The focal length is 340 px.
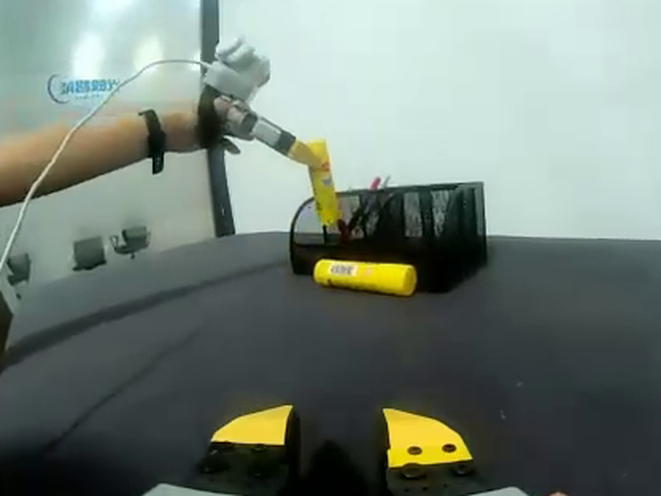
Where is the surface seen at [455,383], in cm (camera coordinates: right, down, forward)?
(6.6, 7.3, 16.1)

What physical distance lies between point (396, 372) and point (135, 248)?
943 mm

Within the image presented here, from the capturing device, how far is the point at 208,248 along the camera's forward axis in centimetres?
76.9

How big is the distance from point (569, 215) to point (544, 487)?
497mm

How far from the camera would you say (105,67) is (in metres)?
0.744

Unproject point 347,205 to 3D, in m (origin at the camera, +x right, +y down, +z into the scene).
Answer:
(0.023, -0.059, 0.464)

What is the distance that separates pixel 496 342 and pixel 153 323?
31.1 cm

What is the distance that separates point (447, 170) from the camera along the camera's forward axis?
582mm

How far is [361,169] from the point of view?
712 millimetres

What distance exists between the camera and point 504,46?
44.3cm

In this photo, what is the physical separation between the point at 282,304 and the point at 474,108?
18.25 inches

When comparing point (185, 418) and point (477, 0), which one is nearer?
point (185, 418)

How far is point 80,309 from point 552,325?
539 mm

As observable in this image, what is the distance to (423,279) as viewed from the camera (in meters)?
0.319

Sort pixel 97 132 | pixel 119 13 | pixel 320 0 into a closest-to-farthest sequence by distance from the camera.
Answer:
pixel 97 132
pixel 320 0
pixel 119 13

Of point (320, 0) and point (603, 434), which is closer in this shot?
point (603, 434)

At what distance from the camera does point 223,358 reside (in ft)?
0.731

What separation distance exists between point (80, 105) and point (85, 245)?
0.410 m

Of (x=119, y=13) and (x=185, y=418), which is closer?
(x=185, y=418)

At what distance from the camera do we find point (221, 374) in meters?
0.201

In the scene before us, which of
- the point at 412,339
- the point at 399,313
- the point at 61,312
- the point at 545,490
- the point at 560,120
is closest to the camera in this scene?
the point at 545,490

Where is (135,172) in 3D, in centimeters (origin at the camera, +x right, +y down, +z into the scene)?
(-58.7, -22.9, 87.4)

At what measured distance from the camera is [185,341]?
258 millimetres
